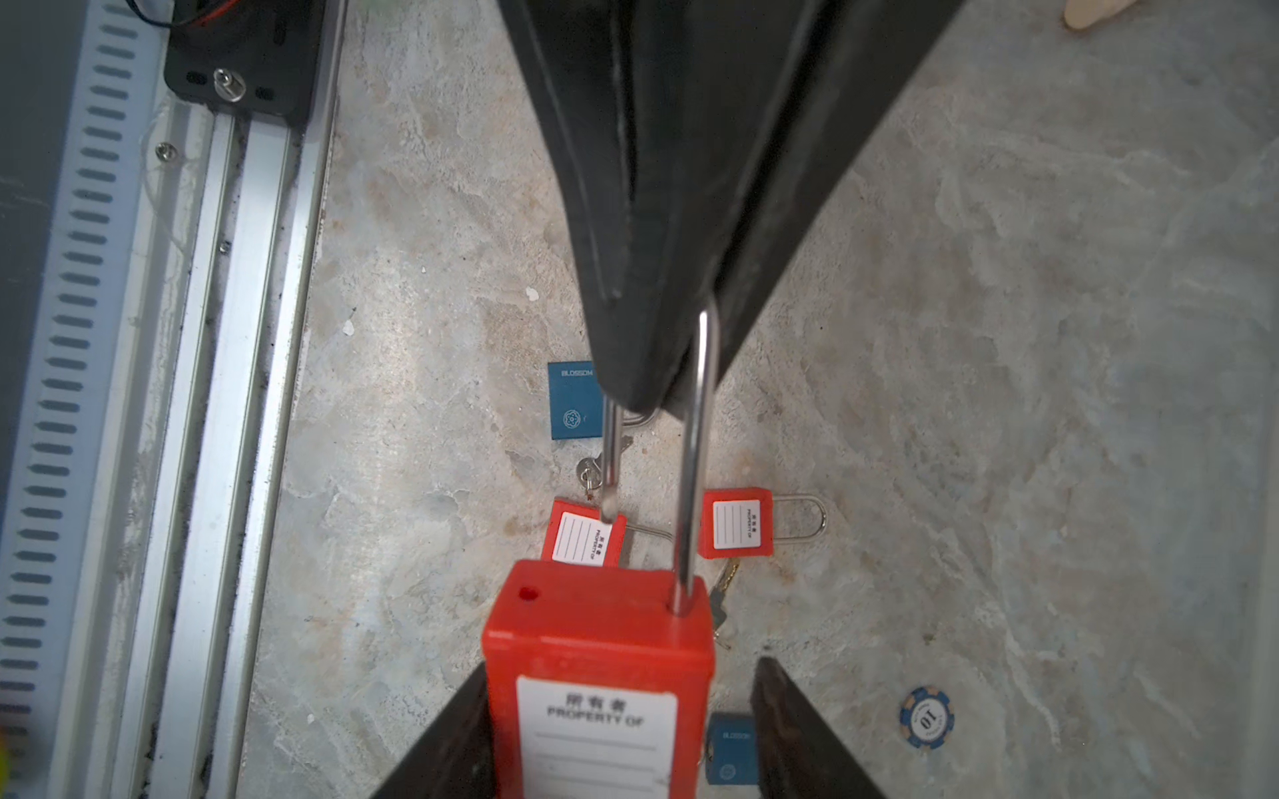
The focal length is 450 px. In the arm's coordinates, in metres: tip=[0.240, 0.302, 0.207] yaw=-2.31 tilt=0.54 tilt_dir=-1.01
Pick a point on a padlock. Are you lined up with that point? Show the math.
Padlock: pixel (597, 639)
Where the gripper would land: (610, 687)
Gap right in the picture ~ -0.006 m
Gap up in the picture ~ 0.019 m
Picture right, in the arm's axes = (cos(yaw), sin(yaw)) = (cos(-2.31), sin(-2.31)) = (-0.674, -0.739)
Picture up, in the arm's axes = (-sin(yaw), cos(yaw)) = (0.739, -0.674)
Move = gap right * picture right + gap up * picture up = -0.006 * (-0.674, -0.739) + 0.019 * (0.739, -0.674) = (0.018, -0.008) m
Goal = tip + move = (0.240, 0.302) + (0.018, -0.008) = (0.258, 0.294) m
Distance to move = sqrt(0.018**2 + (-0.008)**2) = 0.01970 m
Lined up (within 0.02 m)? 0.01970 < 0.02, so yes
